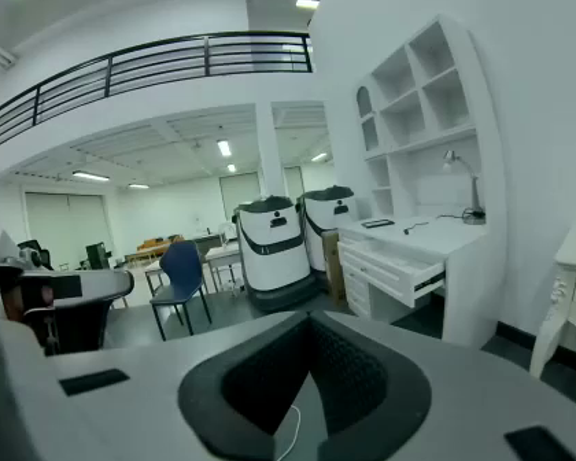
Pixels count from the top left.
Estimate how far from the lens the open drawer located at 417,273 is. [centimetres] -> 65.3 centimetres
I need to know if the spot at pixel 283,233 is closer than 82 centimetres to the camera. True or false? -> False
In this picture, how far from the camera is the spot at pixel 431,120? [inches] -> 34.6 inches
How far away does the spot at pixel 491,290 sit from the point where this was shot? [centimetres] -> 77.8 centimetres
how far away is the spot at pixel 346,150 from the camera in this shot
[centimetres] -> 228.3 centimetres
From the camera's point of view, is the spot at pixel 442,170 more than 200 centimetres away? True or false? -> False
